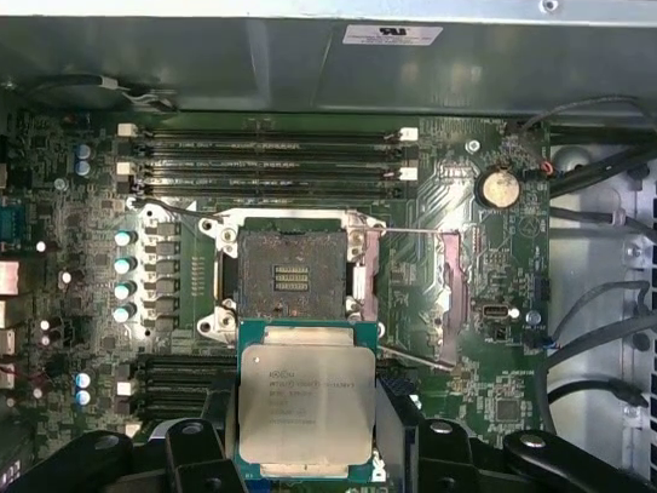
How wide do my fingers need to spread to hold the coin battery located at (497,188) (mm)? Something like 24 millimeters.
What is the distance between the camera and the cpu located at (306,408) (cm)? Maybe 15.2 centimeters.
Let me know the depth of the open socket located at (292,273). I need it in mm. 264 millimeters.
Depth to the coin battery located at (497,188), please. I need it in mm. 262 millimeters.
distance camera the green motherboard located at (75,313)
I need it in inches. Approximately 10.5 inches.
